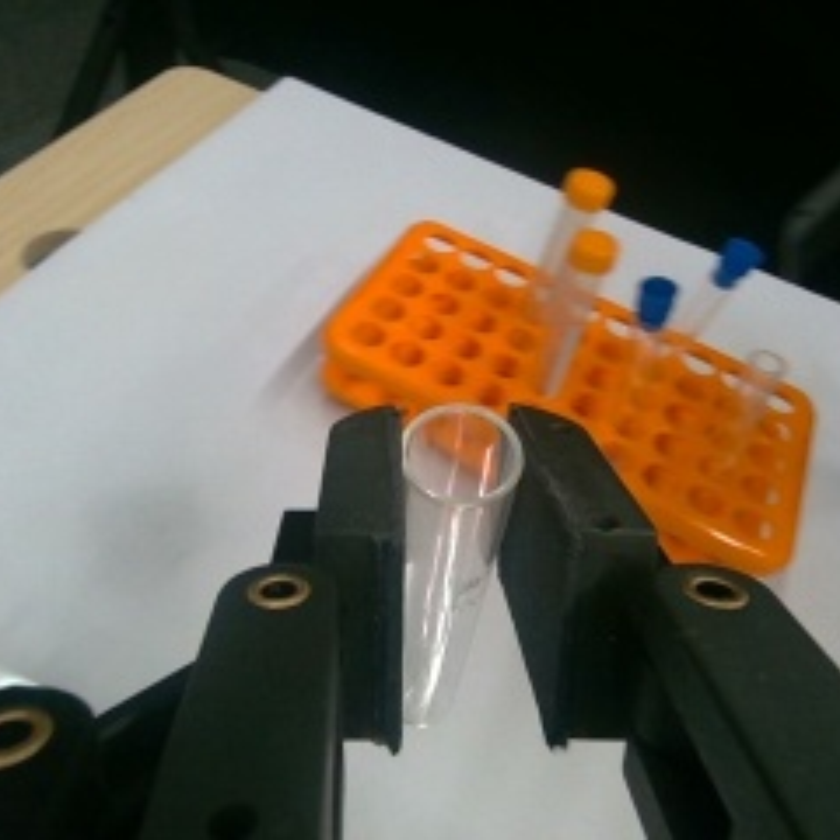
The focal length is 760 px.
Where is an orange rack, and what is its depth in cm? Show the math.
Pixel: (435, 337)
Edge pixels: (354, 293), (801, 504)
Size in the image = √((801 − 354)² + (504 − 293)²) = 494 px
Physical size ≈ 24.1 cm
Distance = focal length × physical size ÷ size in the image = 760 × 24.1 ÷ 494 = 37.1 cm
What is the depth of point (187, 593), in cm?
33.4
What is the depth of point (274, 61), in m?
1.265
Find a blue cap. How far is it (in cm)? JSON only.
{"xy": [656, 288], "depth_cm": 31.0}
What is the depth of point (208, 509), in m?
0.362
